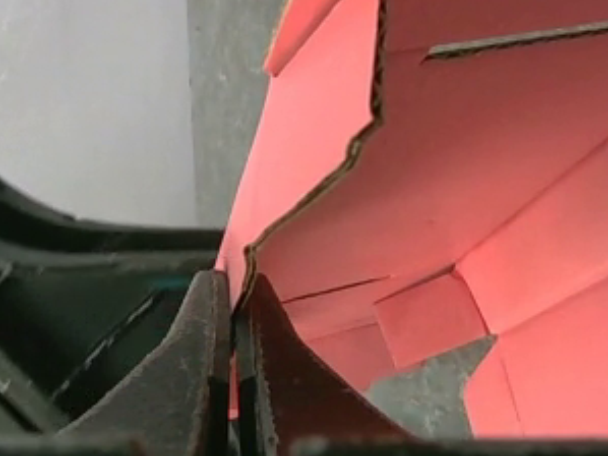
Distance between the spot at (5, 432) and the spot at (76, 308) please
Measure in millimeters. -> 45 mm
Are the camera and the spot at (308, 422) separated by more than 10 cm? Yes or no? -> no
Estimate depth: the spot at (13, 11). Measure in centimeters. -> 65.1 cm
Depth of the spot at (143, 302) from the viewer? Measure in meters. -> 0.253 m
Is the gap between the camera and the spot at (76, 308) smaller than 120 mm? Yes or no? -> no
